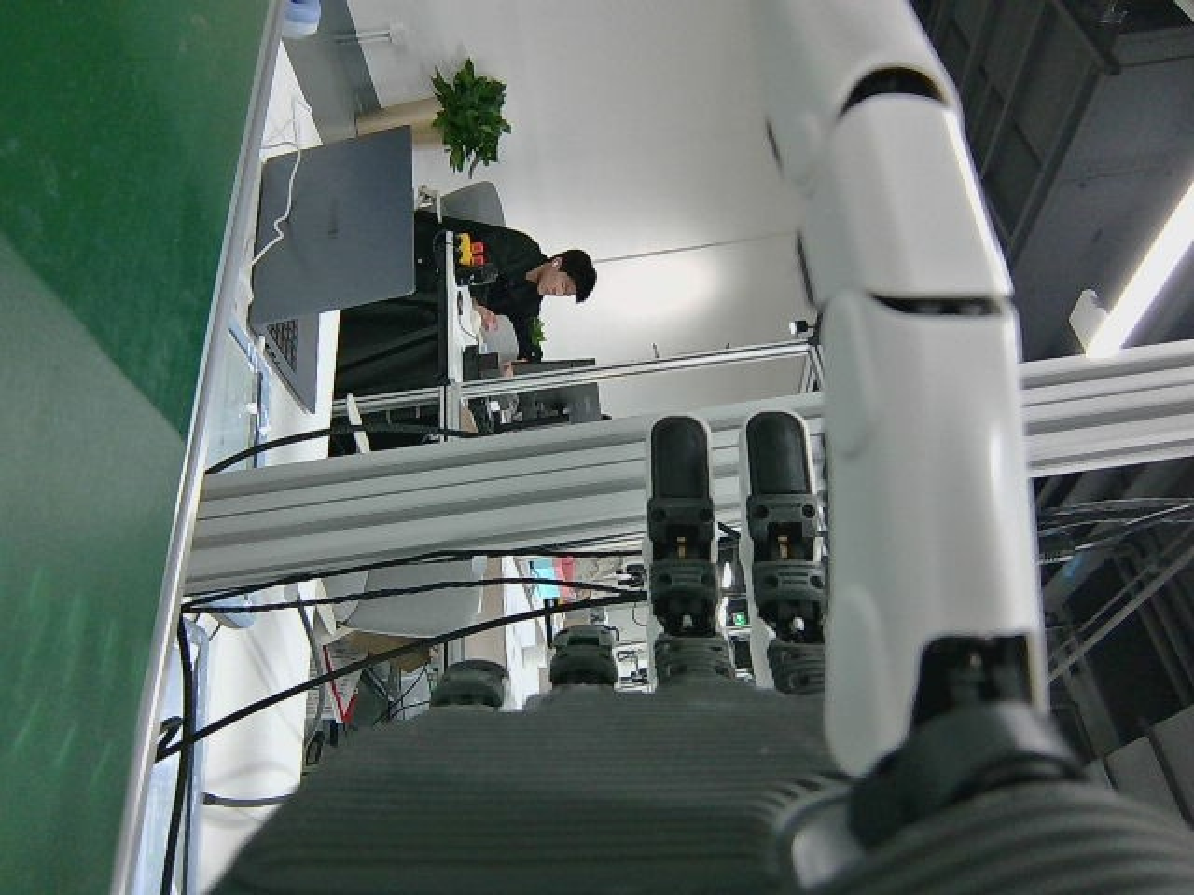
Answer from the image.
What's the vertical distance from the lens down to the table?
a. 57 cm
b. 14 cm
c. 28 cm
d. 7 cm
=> b
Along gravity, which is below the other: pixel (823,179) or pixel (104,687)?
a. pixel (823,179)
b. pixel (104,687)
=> b
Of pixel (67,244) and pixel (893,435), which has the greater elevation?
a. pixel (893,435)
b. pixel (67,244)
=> a
